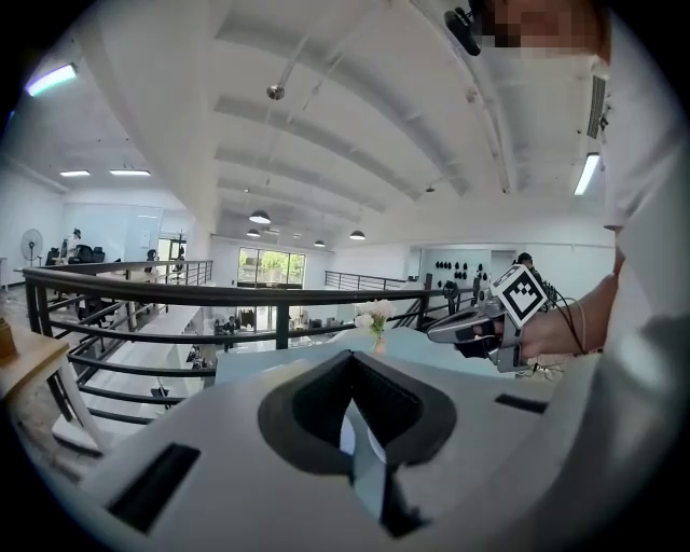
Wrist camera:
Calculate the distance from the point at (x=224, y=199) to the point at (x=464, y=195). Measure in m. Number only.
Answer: 7.85
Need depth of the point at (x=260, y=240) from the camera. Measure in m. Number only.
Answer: 6.04
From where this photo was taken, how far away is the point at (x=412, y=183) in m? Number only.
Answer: 4.11
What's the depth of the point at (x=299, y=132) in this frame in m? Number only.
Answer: 2.47
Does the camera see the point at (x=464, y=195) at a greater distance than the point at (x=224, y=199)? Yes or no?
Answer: no
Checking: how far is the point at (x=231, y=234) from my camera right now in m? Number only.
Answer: 5.68
